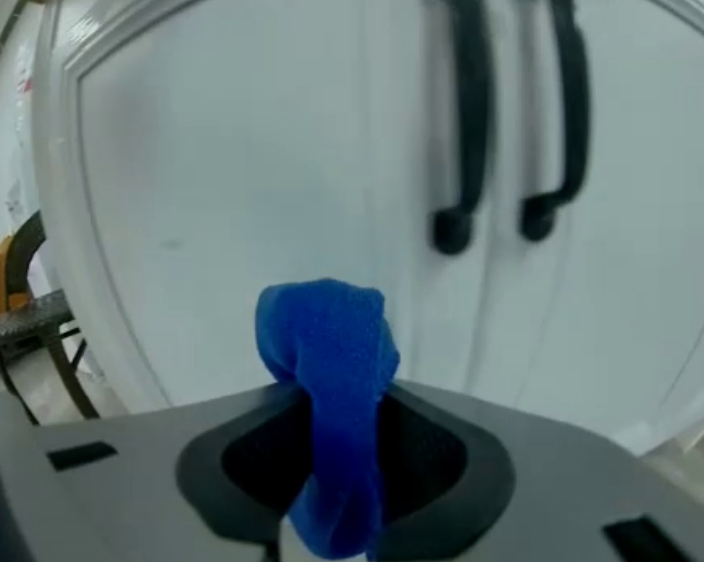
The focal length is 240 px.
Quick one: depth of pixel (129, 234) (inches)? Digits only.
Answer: 4.7
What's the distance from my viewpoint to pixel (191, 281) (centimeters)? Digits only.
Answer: 12.7
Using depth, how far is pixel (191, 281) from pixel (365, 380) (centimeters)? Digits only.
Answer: 11.2
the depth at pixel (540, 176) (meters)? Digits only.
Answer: 0.079
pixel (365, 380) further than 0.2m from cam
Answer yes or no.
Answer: No
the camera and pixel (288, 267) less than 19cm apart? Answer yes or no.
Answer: Yes
